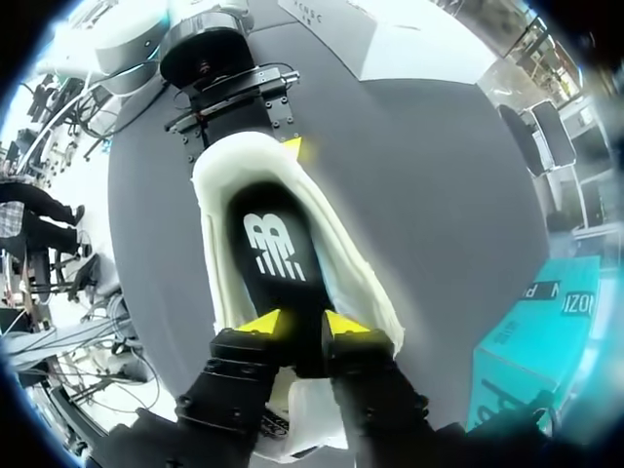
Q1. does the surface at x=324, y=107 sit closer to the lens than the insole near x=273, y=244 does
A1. No.

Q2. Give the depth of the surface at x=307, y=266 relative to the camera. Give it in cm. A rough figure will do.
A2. 15 cm.

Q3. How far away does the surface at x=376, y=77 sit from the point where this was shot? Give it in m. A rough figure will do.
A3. 0.20 m.

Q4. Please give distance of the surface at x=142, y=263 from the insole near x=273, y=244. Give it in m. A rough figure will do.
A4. 0.17 m.

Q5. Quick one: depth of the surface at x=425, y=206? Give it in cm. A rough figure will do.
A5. 19 cm.

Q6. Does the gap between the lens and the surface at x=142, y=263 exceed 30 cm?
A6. No.

